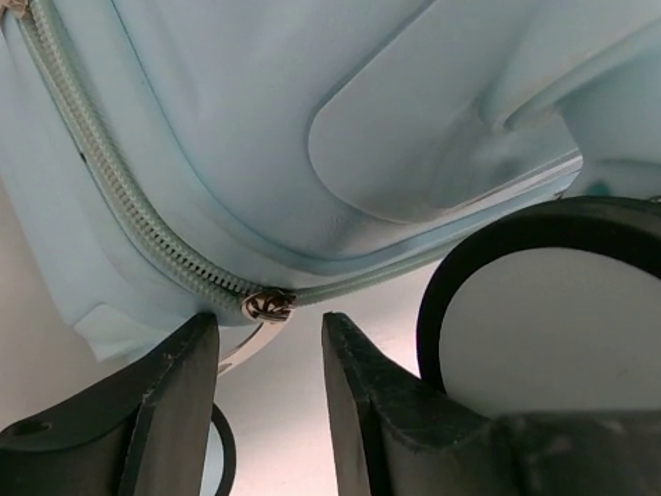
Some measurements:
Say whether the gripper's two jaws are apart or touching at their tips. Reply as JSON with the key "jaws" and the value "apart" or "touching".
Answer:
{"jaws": "apart"}
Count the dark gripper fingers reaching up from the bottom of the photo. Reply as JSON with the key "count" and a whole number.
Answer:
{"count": 2}
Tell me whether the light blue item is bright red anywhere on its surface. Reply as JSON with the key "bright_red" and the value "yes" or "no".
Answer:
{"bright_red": "no"}
